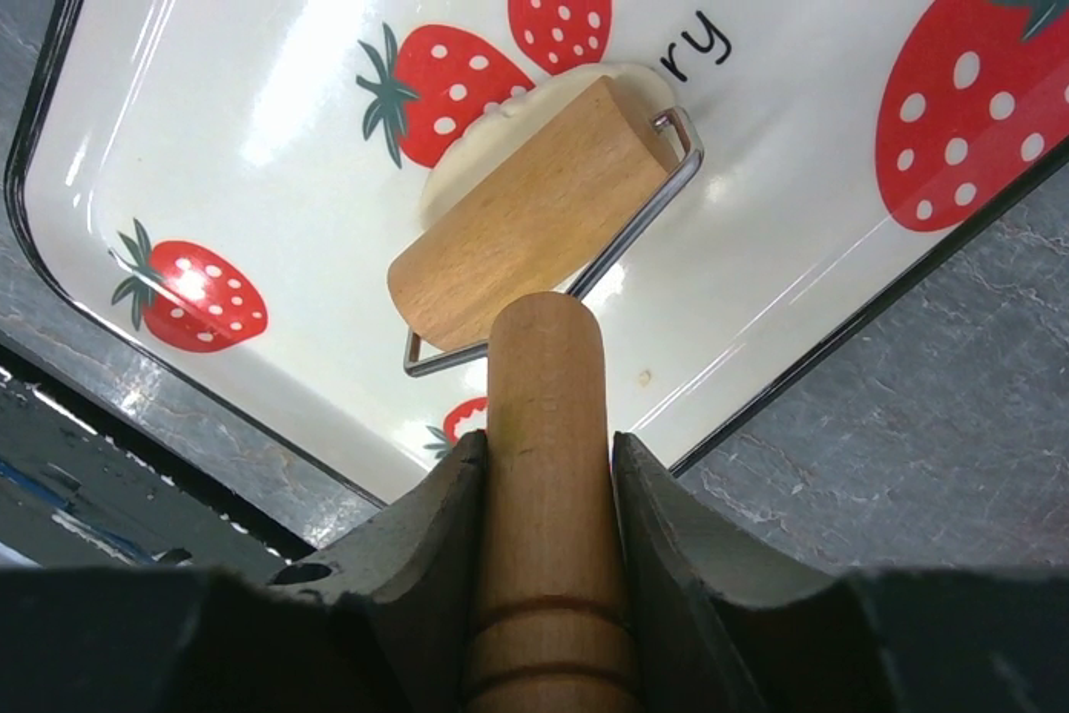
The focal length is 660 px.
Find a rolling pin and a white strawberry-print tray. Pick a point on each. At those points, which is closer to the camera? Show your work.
Rolling pin: at (537, 218), depth: about 19.0 cm
White strawberry-print tray: at (240, 126), depth: about 23.2 cm
Depths: 19.0 < 23.2
Closer to the camera: rolling pin
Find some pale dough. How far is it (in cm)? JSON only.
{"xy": [511, 123], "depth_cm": 21.5}
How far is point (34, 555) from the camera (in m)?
0.362
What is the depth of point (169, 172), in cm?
24.3
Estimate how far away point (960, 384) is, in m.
0.251
